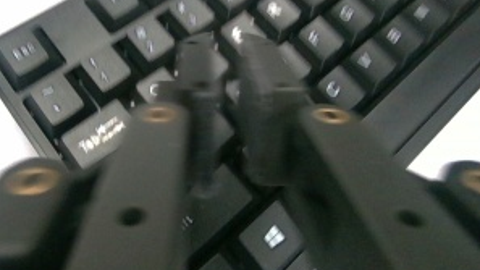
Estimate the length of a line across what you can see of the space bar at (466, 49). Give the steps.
Actual size ≈ 1.5 cm
Endpoints: (451, 34), (479, 62)
Size in pixels = √((479 − 451)² + (62 − 34)²) = 40 px
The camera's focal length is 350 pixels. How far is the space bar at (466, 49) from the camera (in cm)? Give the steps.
Depth = focal length × actual size / size in pixels = 350 × 1.5 / 40 = 13.1 cm
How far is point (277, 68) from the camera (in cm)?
8.9
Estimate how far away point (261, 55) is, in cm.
9.4
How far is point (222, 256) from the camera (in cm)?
10.2
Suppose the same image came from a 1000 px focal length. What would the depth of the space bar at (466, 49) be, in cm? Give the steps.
Depth = focal length × actual size / size in pixels = 1000 × 1.5 / 40 = 37.5 cm
